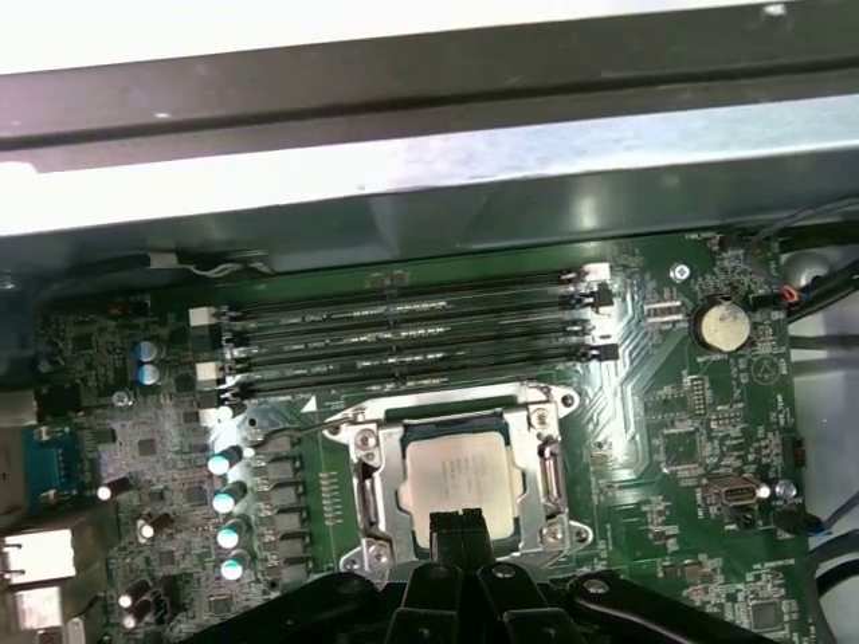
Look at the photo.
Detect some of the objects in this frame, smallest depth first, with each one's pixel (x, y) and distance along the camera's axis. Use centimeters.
1. black cable: [851, 203]; 17.5 cm
2. black cable: [838, 546]; 19.3 cm
3. cylindrical capacitor: [148, 350]; 20.2 cm
4. cylindrical capacitor: [156, 525]; 20.2 cm
5. cylindrical capacitor: [149, 374]; 20.2 cm
6. cylindrical capacitor: [117, 487]; 20.2 cm
7. cylindrical capacitor: [142, 609]; 20.2 cm
8. cylindrical capacitor: [220, 463]; 20.3 cm
9. cylindrical capacitor: [236, 564]; 20.3 cm
10. cylindrical capacitor: [230, 535]; 20.3 cm
11. cylindrical capacitor: [230, 497]; 20.3 cm
12. cylindrical capacitor: [141, 588]; 20.5 cm
13. green motherboard: [665, 360]; 21.7 cm
14. cylindrical capacitor: [785, 489]; 21.7 cm
15. black cable: [810, 307]; 22.9 cm
16. black cable: [836, 341]; 23.5 cm

